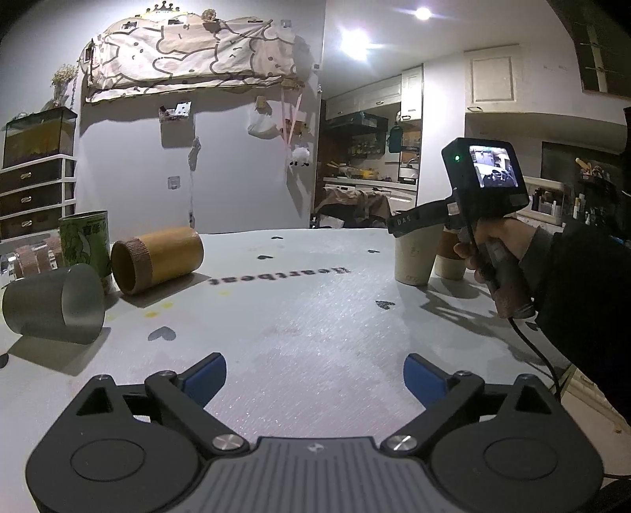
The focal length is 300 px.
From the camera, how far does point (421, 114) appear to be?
1873 mm

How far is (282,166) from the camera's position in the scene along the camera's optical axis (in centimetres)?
127.0

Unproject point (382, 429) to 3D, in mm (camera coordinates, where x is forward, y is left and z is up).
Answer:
(165, -42, -88)

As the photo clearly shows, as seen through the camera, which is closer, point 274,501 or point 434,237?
point 274,501

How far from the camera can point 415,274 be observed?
1.350 feet

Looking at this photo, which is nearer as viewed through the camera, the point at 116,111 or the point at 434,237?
the point at 434,237

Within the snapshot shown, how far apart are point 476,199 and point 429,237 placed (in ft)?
0.396

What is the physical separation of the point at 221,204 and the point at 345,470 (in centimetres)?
130.1

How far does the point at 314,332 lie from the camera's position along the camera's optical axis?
0.908 feet

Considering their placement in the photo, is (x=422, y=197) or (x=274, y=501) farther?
(x=422, y=197)

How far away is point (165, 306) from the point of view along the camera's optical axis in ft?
0.998

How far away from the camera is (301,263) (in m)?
0.490

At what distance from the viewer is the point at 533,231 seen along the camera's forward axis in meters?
0.232

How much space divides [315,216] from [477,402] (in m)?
1.429

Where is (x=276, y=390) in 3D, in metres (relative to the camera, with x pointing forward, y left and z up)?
(0.196, 0.027, -0.072)

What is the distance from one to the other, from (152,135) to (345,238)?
949mm

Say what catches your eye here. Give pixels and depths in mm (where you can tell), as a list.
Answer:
- brown bamboo cup (157, 260): 323 mm
- grey metal cup (55, 304)
- green can (84, 240): 270 mm

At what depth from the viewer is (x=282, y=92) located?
111.6cm
